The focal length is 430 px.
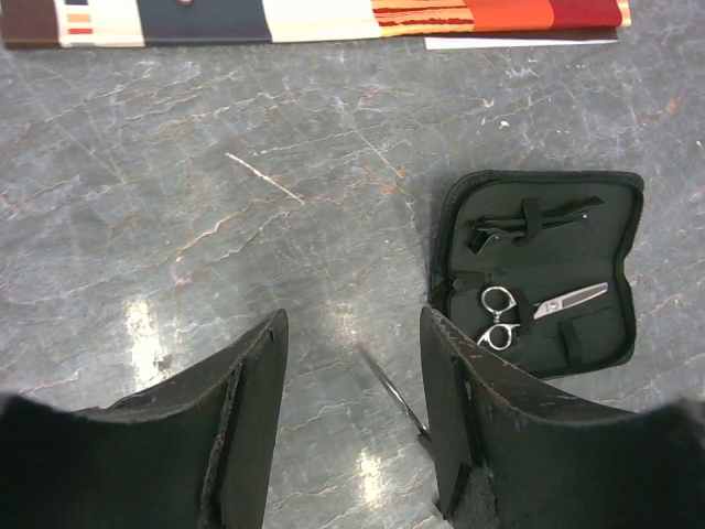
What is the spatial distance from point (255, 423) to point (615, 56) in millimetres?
534

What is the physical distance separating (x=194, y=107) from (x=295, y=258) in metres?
0.136

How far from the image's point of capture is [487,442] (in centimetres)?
7.1

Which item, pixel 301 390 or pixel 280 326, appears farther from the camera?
pixel 301 390

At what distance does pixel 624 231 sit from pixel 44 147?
0.489 metres

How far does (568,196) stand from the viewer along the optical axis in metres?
0.376

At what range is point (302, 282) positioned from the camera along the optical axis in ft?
1.111

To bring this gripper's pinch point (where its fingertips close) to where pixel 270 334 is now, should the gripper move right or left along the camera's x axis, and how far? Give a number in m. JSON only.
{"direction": "left", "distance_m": 0.022}

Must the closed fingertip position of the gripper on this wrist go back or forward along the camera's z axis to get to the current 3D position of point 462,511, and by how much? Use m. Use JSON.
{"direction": "back", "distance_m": 0.061}

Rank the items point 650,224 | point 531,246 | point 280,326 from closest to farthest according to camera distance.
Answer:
point 280,326 < point 531,246 < point 650,224

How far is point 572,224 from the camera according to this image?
0.392 metres

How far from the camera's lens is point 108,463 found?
4.8 centimetres

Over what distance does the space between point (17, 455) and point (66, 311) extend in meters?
0.303

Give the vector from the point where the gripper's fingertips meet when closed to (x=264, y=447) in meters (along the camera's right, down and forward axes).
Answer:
(-0.023, 0.028, -0.038)

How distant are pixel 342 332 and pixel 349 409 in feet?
0.203

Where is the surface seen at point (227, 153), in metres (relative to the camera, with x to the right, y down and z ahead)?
(-0.100, -0.085, 0.326)

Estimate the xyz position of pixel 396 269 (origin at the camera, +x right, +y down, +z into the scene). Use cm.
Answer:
(3.1, 0.3, 36.4)

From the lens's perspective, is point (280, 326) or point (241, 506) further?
point (280, 326)

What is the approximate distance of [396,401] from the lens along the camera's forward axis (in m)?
0.358

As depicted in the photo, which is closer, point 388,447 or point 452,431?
point 452,431

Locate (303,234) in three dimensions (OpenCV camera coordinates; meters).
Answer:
(-0.044, -0.025, 0.341)

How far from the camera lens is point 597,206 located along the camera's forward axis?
386 mm

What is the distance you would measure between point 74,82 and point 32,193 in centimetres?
8.3

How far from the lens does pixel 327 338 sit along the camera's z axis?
34.2 centimetres

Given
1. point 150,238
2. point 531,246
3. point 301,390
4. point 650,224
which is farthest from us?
point 650,224

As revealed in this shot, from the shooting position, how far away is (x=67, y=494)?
0.138ft

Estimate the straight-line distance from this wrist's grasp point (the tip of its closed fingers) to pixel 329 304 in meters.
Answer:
0.197
